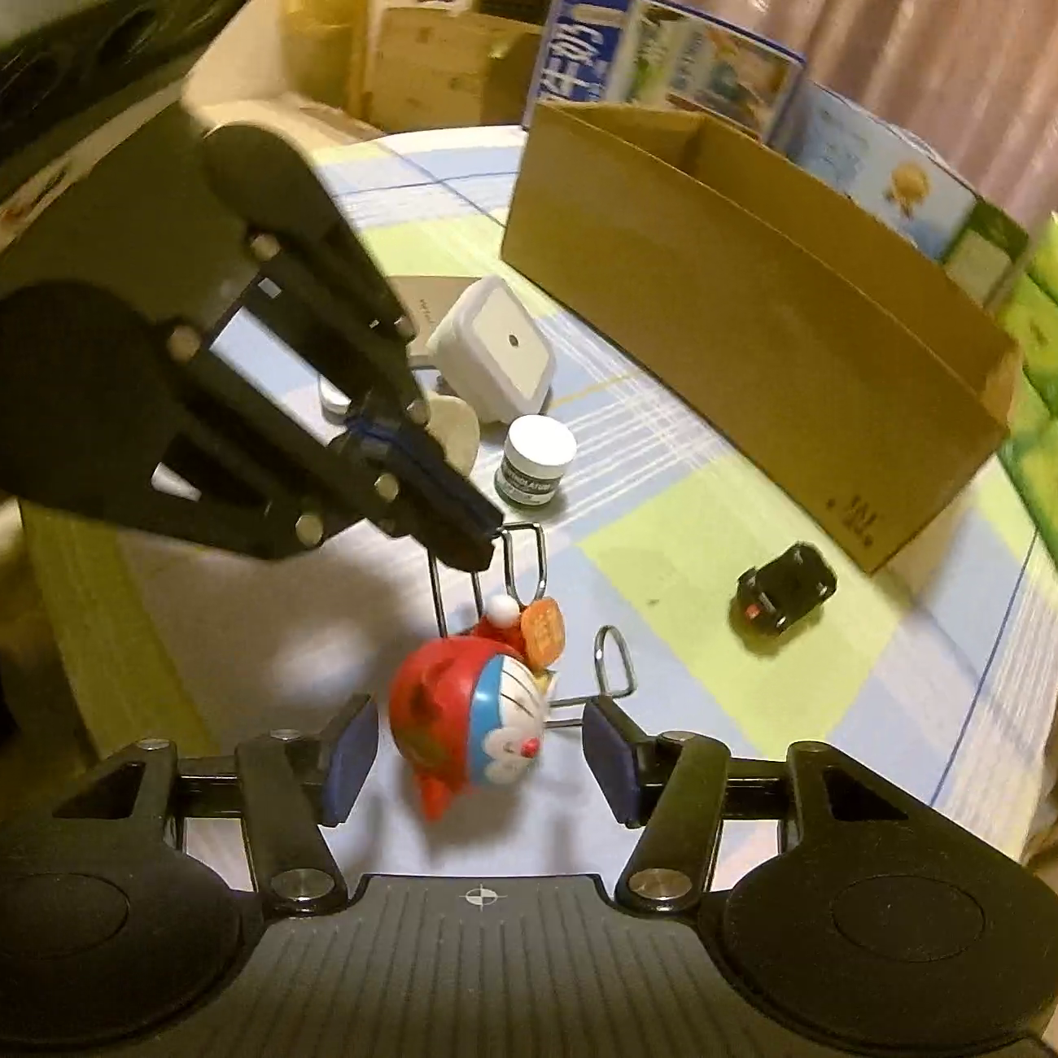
Which is shorter in length in real life, the small black toy car or the long cardboard box at (x=805, y=328)? Answer: the small black toy car
Please say whether the white-lidded jar is narrow enough for gripper fingers that open to 4 cm. Reply YES or NO. Answer: YES
Toward which side of the frame must the white-lidded jar be moved to get to the long cardboard box at (x=805, y=328)? Say left or right. Answer: right
Pretend the robot grabs the white-lidded jar and brings it to the small black toy car. Does the gripper carry it left or right in the frame? Answer: right
The small black toy car won't move. To reach it, does the long cardboard box at (x=805, y=328) go up or down in the image? Answer: down
